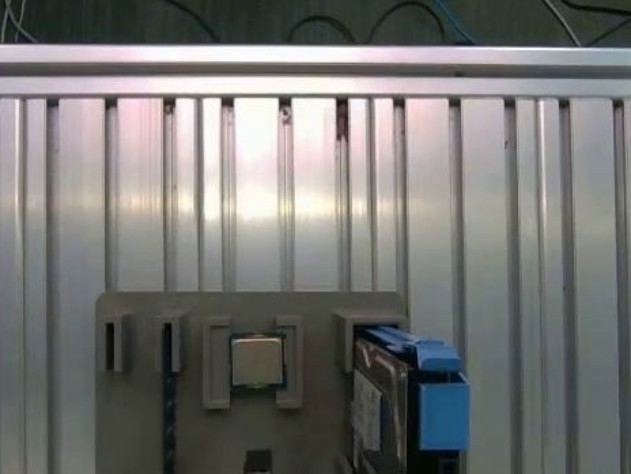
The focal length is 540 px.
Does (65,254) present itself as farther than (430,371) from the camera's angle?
Yes

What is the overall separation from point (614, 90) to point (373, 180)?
186mm

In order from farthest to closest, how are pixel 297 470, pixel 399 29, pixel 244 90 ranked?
1. pixel 399 29
2. pixel 244 90
3. pixel 297 470

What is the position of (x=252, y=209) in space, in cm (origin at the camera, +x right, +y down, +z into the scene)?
(-4.4, -1.9, 37.1)

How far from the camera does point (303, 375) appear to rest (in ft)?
1.169

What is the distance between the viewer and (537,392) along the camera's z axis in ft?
1.251

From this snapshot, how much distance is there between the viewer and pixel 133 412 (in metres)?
0.344

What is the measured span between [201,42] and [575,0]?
88.4 cm

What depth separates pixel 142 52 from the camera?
37.0cm

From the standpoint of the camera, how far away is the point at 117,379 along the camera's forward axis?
13.58 inches

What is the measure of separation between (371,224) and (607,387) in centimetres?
20.3

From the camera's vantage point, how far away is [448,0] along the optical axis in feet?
4.253

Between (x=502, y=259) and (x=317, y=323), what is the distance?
13.9 cm

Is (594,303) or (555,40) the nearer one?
(594,303)

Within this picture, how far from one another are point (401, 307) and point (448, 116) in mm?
139

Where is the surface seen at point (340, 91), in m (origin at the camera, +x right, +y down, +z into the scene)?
(0.017, -0.100, 0.382)

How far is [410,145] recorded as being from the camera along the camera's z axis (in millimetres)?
386

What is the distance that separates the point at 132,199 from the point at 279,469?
20.7 cm

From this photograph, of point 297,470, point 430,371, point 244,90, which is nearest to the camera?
point 430,371

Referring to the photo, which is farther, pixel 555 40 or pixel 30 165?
pixel 555 40

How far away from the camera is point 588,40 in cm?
132.7

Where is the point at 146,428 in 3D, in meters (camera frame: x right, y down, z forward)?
(-0.112, 0.126, 0.344)

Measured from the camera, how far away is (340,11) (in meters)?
1.270
